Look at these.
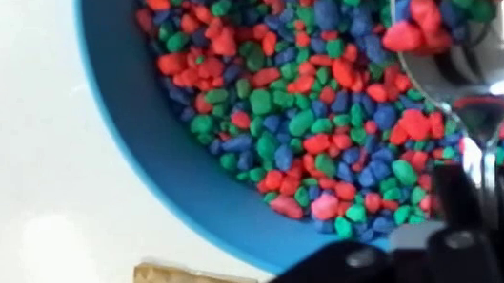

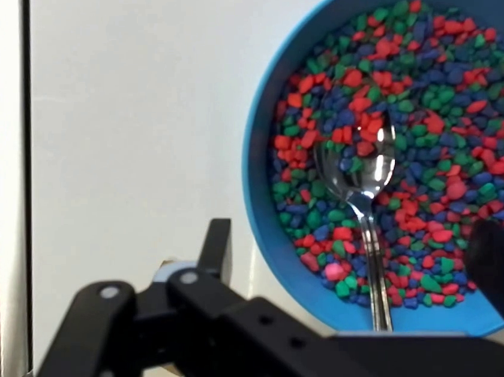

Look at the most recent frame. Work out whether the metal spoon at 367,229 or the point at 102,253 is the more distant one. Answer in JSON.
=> {"value": "point at 102,253"}
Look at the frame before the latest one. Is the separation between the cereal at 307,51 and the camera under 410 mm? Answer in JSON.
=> {"value": true}
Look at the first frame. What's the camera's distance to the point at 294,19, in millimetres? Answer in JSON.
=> {"value_mm": 240}
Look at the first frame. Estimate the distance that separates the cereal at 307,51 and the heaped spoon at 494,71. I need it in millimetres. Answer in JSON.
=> {"value_mm": 86}
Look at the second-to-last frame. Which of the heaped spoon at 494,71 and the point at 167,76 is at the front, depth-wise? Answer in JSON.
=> {"value": "heaped spoon at 494,71"}
